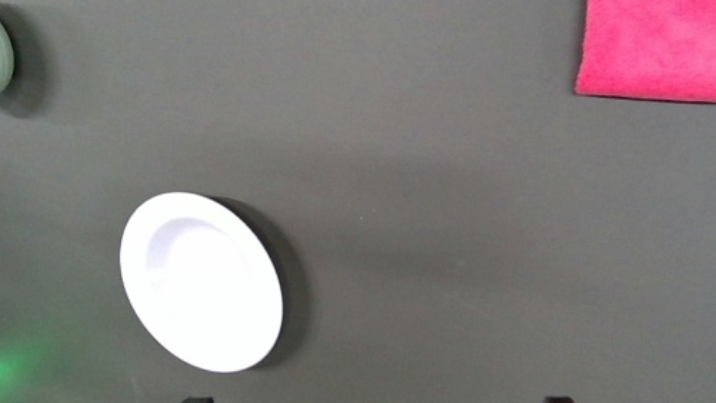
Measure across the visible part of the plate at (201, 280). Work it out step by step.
True size ≈ 22.1 cm
Edges: (147, 201), (255, 363)
Size in the image = √((255 - 147)² + (363 - 201)²) = 195 px
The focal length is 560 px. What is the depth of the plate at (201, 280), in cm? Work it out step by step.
Depth = focal length · true size / size in the image = 560 · 22.1 / 195 = 63.5 cm
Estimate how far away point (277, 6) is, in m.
0.541
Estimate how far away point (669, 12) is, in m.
0.418
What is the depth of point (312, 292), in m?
0.629
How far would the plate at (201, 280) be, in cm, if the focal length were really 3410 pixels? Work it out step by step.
Depth = focal length · true size / size in the image = 3410 · 22.1 / 195 = 386.5 cm
